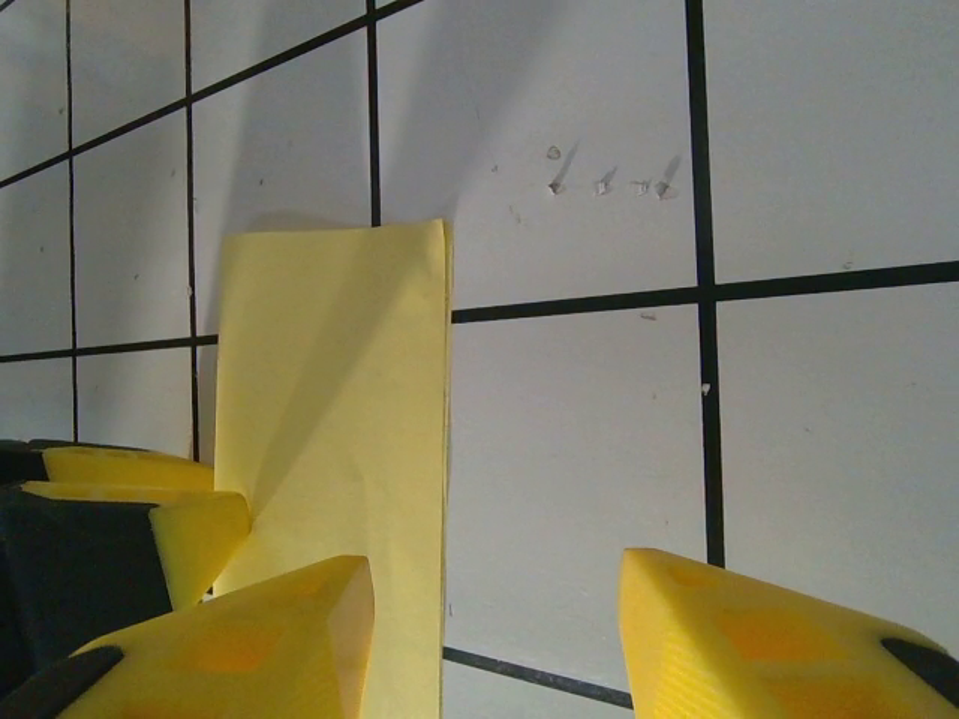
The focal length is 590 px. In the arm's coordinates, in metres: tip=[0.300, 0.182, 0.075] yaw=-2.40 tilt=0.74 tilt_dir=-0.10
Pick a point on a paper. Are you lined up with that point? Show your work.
Paper: at (337, 376)
Spot straight below the gripper: (626, 515)
Offset right in the picture ≈ -0.097 m
Offset up in the picture ≈ 0.040 m
Picture right, in the arm's axes = (cos(yaw), sin(yaw)) = (cos(-2.40), sin(-2.40)) = (-0.737, -0.675)
Picture up, in the arm's axes = (-sin(yaw), cos(yaw)) = (0.675, -0.737)
Move = offset right · picture right + offset up · picture up = -0.097 · (-0.737, -0.675) + 0.040 · (0.675, -0.737) = (0.098, 0.036) m
New position = tip + move = (0.300, 0.182) + (0.098, 0.036) = (0.398, 0.218) m
Length of the move = √(0.098² + 0.036²) = 0.104 m
Lined up (within 0.02 m)? 0.104 ≥ 0.02, so no
